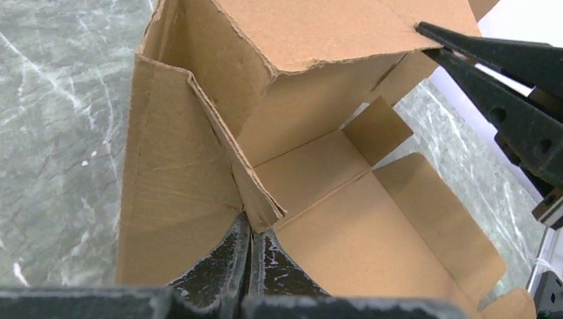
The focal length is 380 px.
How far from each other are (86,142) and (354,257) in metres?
0.242

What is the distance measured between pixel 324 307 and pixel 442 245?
39.7 cm

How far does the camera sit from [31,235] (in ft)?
0.737

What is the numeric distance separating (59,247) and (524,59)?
27.8 cm

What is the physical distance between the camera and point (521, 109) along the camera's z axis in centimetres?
17.5

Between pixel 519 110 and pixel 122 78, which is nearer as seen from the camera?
pixel 519 110

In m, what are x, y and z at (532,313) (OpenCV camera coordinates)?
(0.248, 0.152, 0.366)

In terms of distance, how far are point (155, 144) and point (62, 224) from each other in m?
0.152

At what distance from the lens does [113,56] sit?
1.077 feet

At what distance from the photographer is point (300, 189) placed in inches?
13.58

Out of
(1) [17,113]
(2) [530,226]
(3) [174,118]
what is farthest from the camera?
(2) [530,226]

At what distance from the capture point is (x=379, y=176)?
408mm

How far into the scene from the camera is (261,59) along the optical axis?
13.3 centimetres

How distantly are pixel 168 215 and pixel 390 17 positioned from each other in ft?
0.517

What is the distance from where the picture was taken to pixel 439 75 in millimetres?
651

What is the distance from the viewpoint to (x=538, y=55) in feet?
0.574

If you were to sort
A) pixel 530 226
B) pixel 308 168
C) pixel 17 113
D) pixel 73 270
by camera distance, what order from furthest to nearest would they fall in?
pixel 530 226 → pixel 308 168 → pixel 17 113 → pixel 73 270

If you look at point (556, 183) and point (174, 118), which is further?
point (556, 183)

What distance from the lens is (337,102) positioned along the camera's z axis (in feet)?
1.070

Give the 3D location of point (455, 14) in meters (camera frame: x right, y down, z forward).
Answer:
(0.121, -0.101, 0.268)

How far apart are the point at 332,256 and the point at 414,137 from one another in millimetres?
249

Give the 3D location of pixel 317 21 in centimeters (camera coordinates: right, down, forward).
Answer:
(1.5, -5.9, 16.5)

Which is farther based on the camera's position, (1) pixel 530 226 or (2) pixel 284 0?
(1) pixel 530 226
